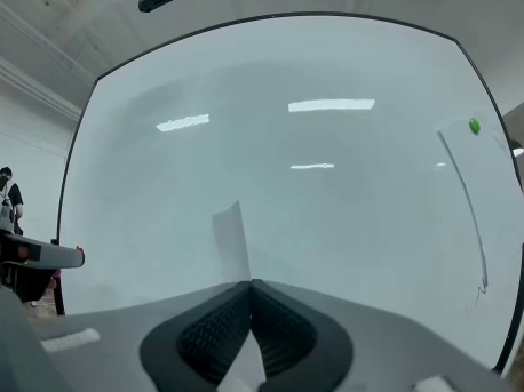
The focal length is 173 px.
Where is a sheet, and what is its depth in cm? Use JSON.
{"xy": [231, 236], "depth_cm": 23.1}
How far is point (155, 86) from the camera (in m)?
0.327
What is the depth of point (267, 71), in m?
0.270
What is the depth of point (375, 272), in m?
0.183
